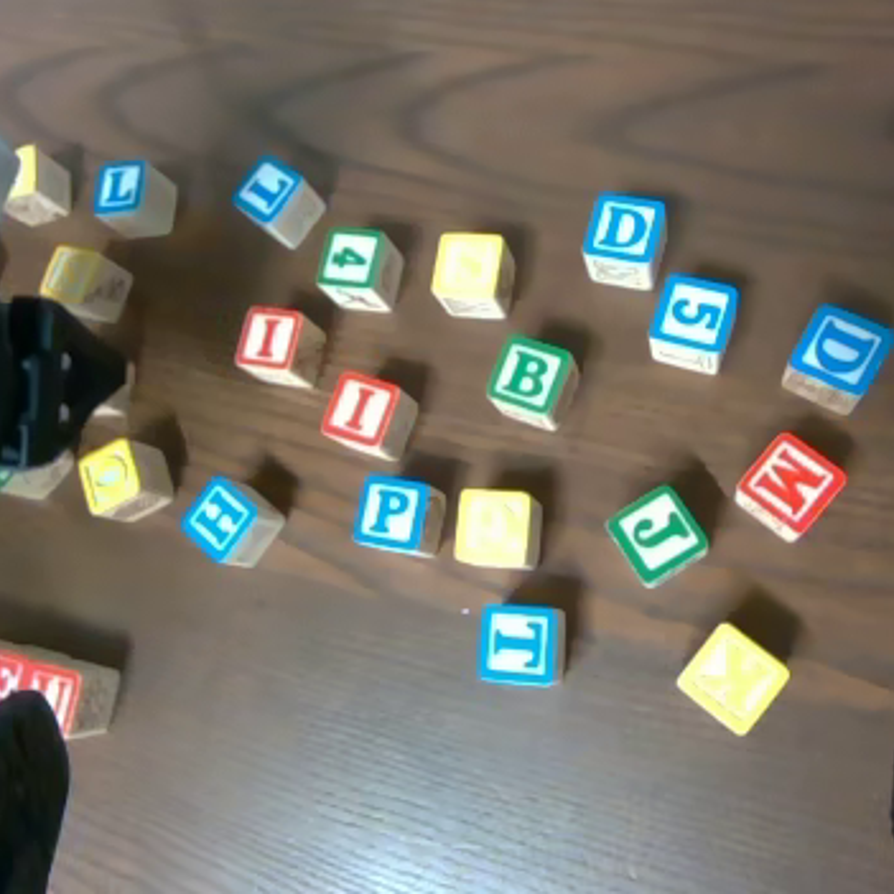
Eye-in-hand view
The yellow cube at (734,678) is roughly 3 cm across.
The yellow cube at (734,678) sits 31 cm from the camera.
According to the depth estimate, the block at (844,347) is 32 cm from the camera.
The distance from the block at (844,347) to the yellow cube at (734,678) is 13 cm.
